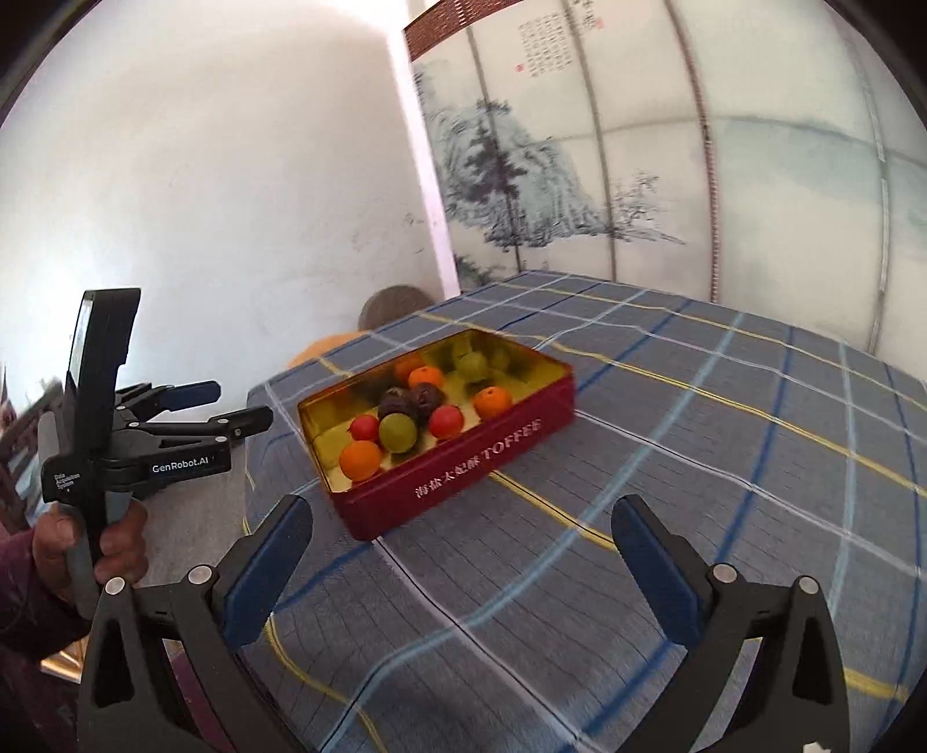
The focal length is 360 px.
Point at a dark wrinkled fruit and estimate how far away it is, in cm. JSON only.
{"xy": [397, 401], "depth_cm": 34.4}
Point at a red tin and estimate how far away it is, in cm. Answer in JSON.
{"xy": [381, 503], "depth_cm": 23.9}
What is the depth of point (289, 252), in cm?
147.1
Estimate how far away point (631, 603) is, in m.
0.163
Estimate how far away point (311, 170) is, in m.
1.369
